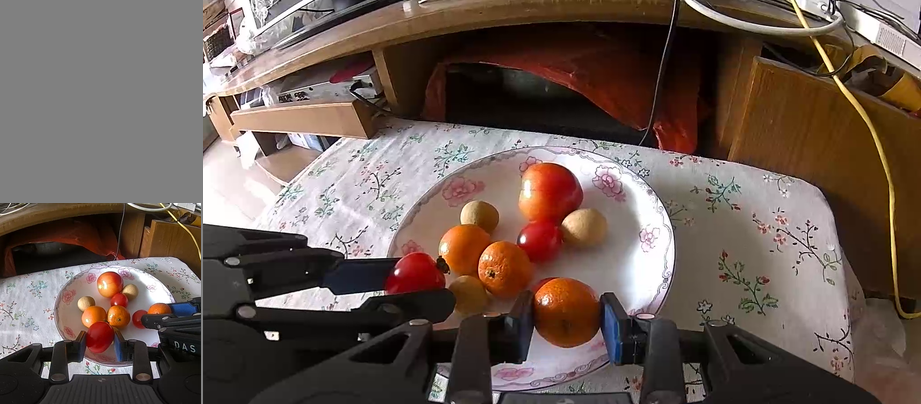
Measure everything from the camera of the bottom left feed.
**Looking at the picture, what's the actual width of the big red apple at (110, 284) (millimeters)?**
42mm

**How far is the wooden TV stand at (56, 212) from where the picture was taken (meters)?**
0.224m

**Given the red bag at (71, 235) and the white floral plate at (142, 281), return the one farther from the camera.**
the red bag

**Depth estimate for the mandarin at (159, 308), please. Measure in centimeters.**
16.6cm

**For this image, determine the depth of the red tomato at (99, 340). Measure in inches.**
5.4in

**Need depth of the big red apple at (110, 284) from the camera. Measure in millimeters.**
215mm

